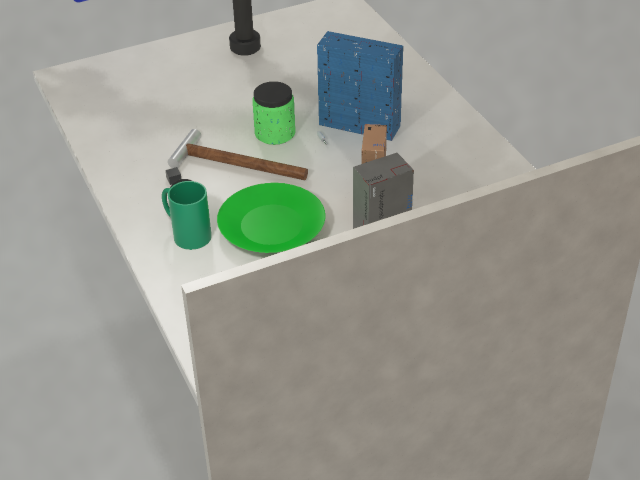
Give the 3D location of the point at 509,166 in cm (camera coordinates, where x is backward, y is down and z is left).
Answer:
(-228.0, -15.2, -39.1)

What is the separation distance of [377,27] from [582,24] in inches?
60.01

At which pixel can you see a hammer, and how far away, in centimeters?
[231,158], 228.4 centimeters

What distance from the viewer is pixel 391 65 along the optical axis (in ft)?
7.319

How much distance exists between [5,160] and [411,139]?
1591mm

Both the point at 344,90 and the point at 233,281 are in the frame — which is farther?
the point at 344,90

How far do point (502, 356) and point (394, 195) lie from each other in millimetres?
359

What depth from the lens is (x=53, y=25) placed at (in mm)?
4042

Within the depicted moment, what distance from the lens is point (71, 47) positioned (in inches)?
154.51

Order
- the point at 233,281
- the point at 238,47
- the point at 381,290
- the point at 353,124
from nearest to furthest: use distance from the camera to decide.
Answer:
the point at 233,281 → the point at 381,290 → the point at 353,124 → the point at 238,47

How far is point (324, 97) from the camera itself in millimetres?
2348

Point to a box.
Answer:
(359, 83)

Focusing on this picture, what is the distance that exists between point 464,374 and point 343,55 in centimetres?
70.1

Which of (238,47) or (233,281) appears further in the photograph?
(238,47)

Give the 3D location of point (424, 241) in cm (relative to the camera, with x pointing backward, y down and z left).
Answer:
(-175.3, 0.2, -16.6)

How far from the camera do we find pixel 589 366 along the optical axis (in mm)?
2200

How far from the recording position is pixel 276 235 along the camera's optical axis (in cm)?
212.6

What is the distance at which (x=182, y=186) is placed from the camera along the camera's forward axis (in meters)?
2.089

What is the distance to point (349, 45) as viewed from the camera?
2.263 metres
